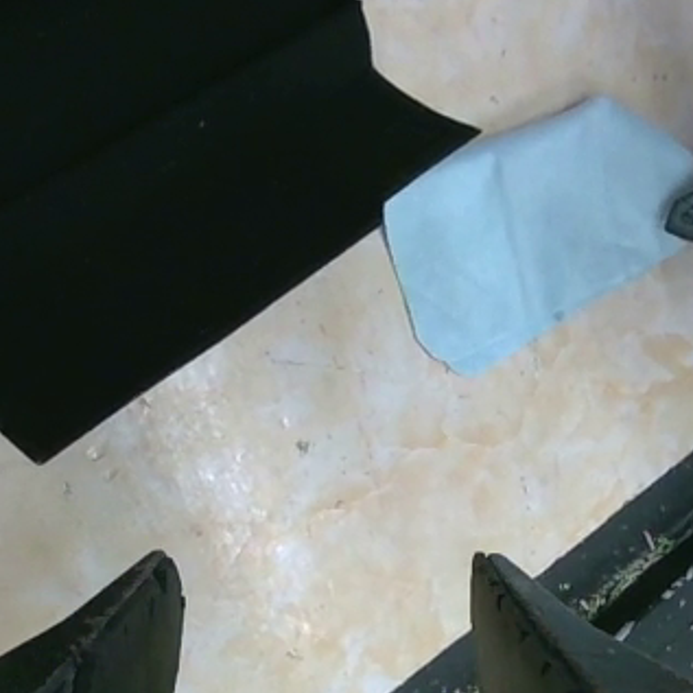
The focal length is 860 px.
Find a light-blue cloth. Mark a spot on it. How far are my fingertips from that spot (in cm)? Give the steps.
Where the fingertips would meet: at (327, 577), depth: about 14.9 cm
Light-blue cloth: at (541, 215), depth: about 30.0 cm
Ahead = object depth - fingertip depth = 30.0 - 14.9 = 15.1 cm
Right of the fingertips: about 7.6 cm
Down from the fingertips: about -10.8 cm
Distance = sqrt(ahead^2 + right^2 + down^2) = sqrt(15.1^2 + 7.6^2 + (-10.8)^2) = 20.1 cm
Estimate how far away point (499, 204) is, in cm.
29.0
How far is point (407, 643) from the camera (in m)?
0.278
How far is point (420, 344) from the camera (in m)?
0.276
